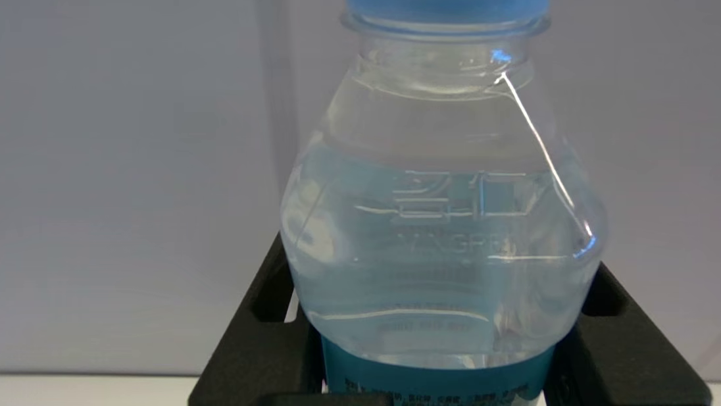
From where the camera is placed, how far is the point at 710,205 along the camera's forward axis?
0.950 ft

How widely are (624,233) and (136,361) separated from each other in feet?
1.526

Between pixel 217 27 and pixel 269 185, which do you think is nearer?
pixel 217 27

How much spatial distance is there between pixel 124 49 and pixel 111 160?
0.259 feet

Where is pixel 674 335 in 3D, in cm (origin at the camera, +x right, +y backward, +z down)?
(30.8, -39.1, 13.1)

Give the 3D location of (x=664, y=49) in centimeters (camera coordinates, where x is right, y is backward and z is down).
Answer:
(17.1, -22.6, -8.7)

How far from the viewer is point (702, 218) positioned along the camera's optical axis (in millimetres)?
298

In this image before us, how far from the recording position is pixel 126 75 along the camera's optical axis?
0.250 meters

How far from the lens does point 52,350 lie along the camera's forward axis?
0.428 m

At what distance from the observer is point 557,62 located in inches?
9.13

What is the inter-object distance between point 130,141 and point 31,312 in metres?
0.228

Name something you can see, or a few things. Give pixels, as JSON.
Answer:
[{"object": "soda water", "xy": [444, 226]}]

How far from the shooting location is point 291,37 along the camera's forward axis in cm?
23.4

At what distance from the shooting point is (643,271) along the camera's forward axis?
334 mm

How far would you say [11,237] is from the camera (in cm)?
33.4

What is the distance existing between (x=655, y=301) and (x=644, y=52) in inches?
9.43

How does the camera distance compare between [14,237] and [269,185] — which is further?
[14,237]

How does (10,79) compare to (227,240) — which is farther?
(227,240)
